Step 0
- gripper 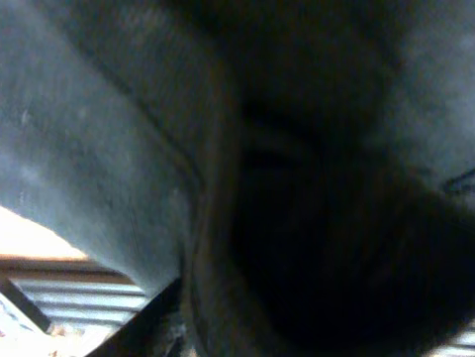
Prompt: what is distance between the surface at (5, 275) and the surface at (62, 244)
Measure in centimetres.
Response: 5.3 cm

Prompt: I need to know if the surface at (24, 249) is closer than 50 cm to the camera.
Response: yep

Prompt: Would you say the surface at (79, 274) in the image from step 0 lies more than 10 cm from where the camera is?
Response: yep

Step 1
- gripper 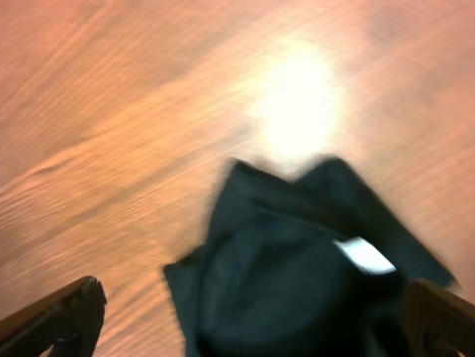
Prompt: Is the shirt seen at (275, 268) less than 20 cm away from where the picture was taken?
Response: nope

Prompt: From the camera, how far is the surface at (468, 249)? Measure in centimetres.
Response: 27.2 cm

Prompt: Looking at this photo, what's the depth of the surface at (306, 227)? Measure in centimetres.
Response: 30.2 cm

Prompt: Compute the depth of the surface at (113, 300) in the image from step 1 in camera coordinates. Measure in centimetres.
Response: 35.7 cm

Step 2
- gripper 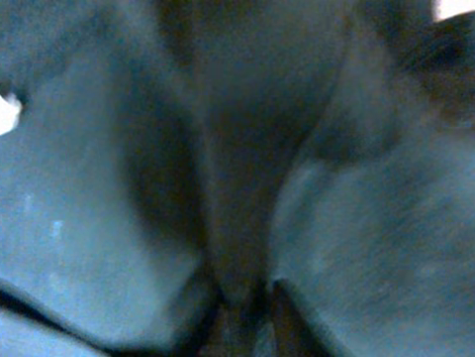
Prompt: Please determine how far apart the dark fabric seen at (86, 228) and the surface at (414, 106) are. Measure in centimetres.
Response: 16.4 cm

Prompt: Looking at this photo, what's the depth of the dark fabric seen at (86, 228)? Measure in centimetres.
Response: 16.7 cm

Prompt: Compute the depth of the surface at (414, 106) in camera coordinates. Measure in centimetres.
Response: 12.8 cm

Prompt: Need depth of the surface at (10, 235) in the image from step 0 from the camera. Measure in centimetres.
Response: 21.7 cm

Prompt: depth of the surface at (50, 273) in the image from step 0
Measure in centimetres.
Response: 22.0 cm

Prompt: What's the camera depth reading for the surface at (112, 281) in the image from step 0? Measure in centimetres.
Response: 20.6 cm

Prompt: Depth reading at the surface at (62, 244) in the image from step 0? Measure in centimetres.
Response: 20.9 cm

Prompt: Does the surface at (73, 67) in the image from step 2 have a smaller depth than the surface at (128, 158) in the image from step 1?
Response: yep

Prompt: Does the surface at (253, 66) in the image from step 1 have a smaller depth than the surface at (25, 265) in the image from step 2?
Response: nope

